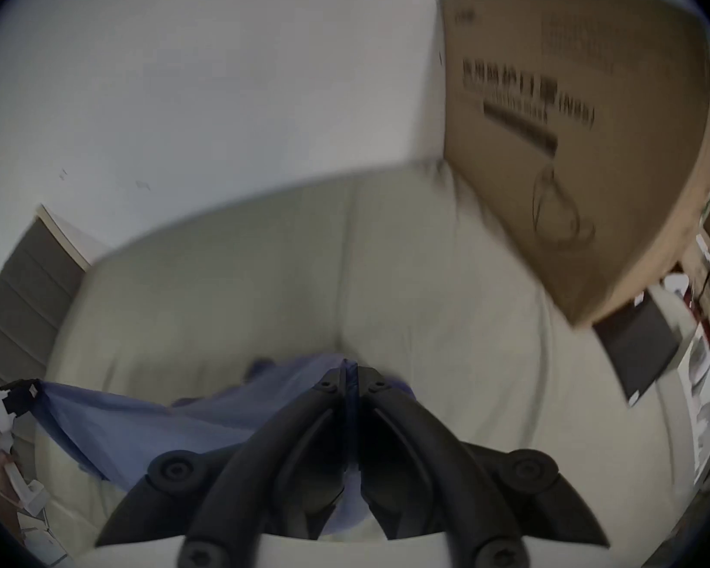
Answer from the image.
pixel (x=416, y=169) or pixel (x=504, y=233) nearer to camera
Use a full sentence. In the comparison between pixel (x=416, y=169) and pixel (x=504, y=233), the closer to the camera is pixel (x=504, y=233).
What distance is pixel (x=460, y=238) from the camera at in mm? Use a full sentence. The estimated depth of pixel (x=460, y=238) from the camera is 428mm.
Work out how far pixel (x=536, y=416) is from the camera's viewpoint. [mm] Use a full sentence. Pixel (x=536, y=416) is at a depth of 228mm.
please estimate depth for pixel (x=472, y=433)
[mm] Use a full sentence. Seen from the camera, pixel (x=472, y=433) lies at a depth of 235mm.
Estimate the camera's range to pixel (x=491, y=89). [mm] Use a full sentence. The distance between the lens and pixel (x=491, y=89) is 327mm.
